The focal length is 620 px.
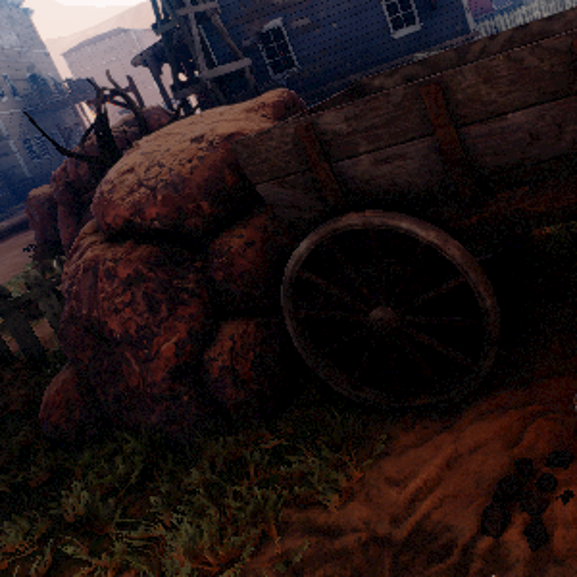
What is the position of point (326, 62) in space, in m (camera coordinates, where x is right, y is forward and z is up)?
(1.24, 18.83, 7.11)

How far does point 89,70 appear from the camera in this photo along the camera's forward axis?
70.1 metres

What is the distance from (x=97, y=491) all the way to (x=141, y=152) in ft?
7.05

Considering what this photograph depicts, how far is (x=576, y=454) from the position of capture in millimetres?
2469

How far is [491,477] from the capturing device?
2.63 metres

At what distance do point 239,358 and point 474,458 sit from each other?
160cm

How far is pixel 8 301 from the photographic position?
19.4 feet

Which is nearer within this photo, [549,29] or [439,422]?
[439,422]

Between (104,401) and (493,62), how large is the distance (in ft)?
11.0

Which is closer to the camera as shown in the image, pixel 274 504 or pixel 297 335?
pixel 274 504

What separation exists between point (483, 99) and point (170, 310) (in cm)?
244

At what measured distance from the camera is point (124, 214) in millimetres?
4175

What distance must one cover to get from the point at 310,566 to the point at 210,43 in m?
18.8

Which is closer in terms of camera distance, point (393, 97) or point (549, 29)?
point (393, 97)

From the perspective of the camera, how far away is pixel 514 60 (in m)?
2.33

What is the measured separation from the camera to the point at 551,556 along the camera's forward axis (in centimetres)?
213

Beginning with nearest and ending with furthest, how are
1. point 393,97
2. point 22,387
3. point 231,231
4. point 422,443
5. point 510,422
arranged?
point 393,97, point 510,422, point 422,443, point 231,231, point 22,387

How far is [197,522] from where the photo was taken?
10.5 feet

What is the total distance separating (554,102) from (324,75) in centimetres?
1769

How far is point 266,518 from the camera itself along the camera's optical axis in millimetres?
2983

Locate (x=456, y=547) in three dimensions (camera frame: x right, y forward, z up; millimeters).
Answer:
(660, 2377, -984)

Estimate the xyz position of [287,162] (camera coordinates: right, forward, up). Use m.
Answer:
(0.01, 3.07, 0.64)

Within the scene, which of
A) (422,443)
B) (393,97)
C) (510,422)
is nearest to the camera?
(393,97)
